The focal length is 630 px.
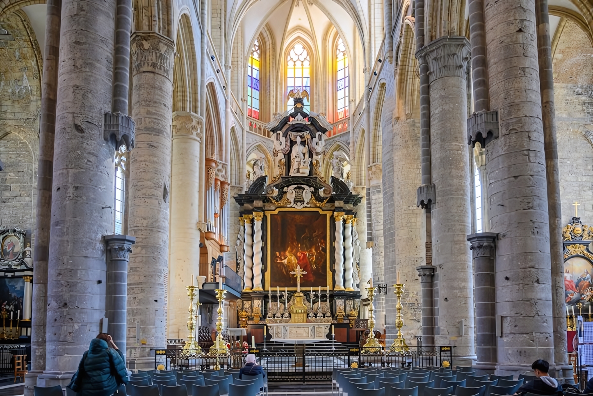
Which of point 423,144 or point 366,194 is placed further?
point 366,194

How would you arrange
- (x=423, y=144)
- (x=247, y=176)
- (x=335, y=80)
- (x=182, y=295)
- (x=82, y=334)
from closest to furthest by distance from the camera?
(x=82, y=334), (x=423, y=144), (x=182, y=295), (x=247, y=176), (x=335, y=80)

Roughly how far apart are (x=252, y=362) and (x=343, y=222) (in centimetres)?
2371

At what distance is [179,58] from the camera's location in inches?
938

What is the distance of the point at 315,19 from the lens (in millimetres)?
47531

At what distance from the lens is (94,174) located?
1218 cm

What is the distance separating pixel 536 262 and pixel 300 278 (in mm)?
22035

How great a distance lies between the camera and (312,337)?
25656mm

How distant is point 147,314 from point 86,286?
5588 mm

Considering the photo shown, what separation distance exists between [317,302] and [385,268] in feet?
18.6

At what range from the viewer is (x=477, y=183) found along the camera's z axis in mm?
29125

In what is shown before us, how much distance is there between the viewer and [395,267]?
86.0ft

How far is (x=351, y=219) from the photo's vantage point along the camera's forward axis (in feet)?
111

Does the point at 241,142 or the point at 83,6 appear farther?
the point at 241,142

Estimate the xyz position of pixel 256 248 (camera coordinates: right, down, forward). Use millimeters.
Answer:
(-2100, 2666, 33250)

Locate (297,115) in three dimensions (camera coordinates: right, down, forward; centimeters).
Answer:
(6, -457, 3466)

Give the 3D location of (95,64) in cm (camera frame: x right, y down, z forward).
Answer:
(-402, -267, 1254)

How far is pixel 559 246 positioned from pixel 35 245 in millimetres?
10423

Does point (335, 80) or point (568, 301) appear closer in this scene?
point (568, 301)

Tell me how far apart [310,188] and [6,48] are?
16.4 meters

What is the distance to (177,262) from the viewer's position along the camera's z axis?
76.5ft

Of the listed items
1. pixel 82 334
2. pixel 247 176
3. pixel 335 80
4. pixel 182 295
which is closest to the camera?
pixel 82 334

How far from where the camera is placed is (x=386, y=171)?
1092 inches
